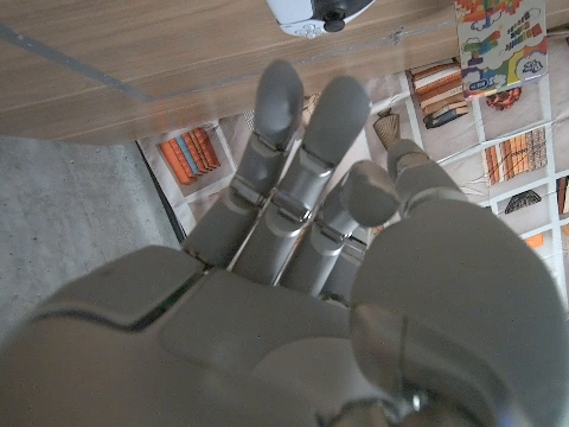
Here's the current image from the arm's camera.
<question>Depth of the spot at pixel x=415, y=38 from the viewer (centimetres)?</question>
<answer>46.7 centimetres</answer>
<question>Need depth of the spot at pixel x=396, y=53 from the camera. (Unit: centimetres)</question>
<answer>52.4 centimetres</answer>
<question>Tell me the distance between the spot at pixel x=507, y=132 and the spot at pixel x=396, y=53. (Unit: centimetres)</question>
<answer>43.0 centimetres</answer>
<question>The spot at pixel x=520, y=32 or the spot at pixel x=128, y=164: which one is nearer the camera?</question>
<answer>the spot at pixel x=520, y=32</answer>
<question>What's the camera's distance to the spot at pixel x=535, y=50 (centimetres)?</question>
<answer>25.9 centimetres</answer>
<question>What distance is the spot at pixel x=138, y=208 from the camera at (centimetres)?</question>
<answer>75.3 centimetres</answer>
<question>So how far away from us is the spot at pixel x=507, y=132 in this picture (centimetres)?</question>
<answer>66.4 centimetres</answer>
